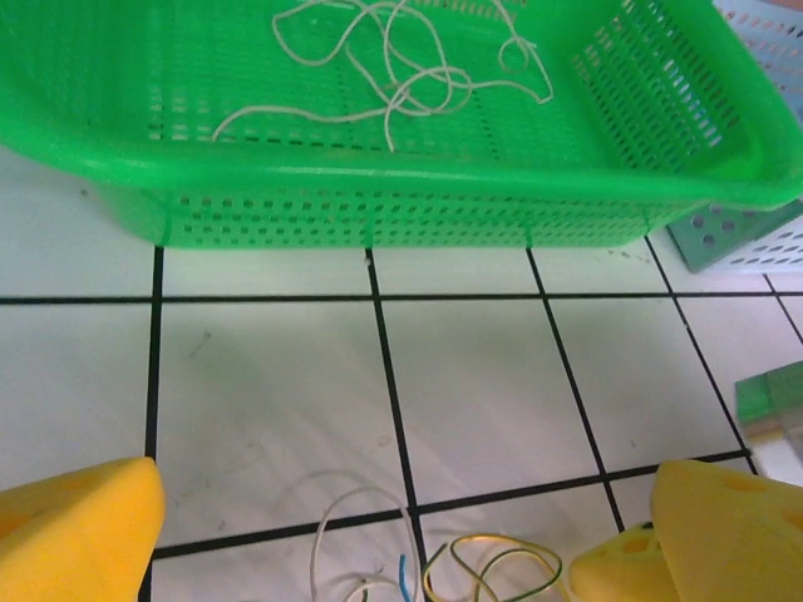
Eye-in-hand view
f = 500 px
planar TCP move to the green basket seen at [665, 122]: right by 6.6 inches; up by 1.4 inches
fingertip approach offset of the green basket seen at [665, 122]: 10.4 inches
